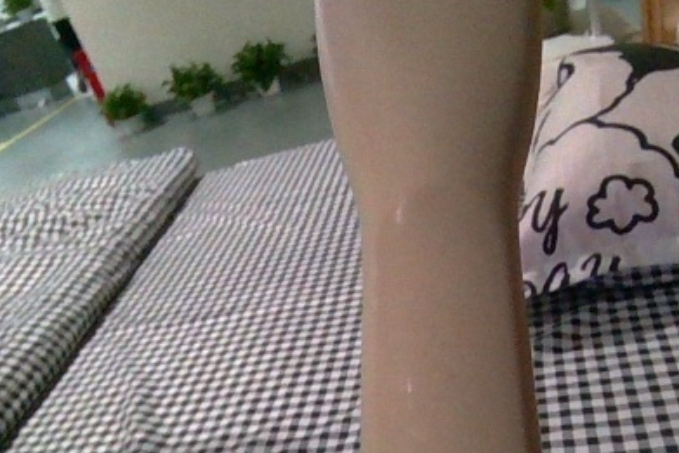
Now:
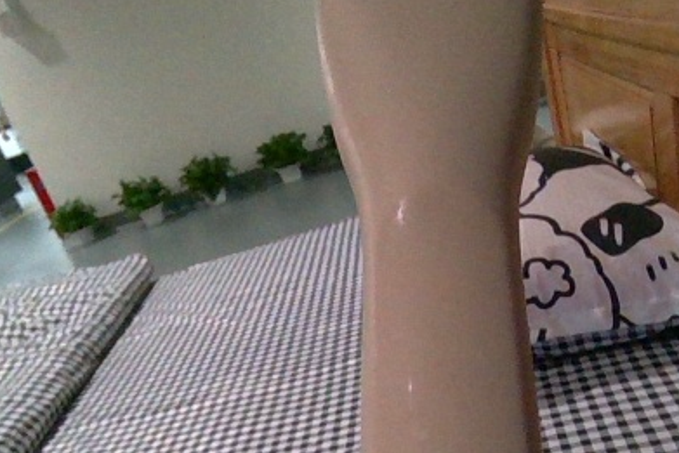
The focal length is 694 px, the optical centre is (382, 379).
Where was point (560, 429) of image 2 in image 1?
[626, 371]
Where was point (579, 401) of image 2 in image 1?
[649, 341]
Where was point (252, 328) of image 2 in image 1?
[298, 235]
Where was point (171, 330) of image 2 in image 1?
[213, 232]
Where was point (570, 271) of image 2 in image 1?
[654, 192]
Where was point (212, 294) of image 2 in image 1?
[258, 194]
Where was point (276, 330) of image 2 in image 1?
[323, 238]
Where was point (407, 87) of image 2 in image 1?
moved
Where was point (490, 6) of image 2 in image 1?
moved
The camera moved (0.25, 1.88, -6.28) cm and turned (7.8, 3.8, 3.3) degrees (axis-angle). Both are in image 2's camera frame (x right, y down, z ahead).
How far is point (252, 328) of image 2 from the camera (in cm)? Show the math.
Same point in image 1: (298, 235)
Lens distortion: small
Without the rotation = (298, 235) rotated by (-7.8, -3.8, -3.3) degrees = (247, 337)
Shift in y = 337 - 328 = 9 px, too small to triangulate
Depth by eye ≈ 126.7 cm
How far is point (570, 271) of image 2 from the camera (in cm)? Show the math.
Same point in image 1: (654, 192)
Lens distortion: small
Without the rotation = (654, 192) rotated by (-7.8, -3.8, -3.3) degrees = (588, 280)
Shift in x = 588 - 570 = 18 px
Pixels from centre = 588 - 382 = 206 px
Depth = (focal length × move right - pixels from centre × move ahead) / shift = (694 × 0.25 - 206 × (-6.28)) / 18 = (173.5 - (-1293.68)) / 18 = 1467.18 / 18 = 81.5 cm
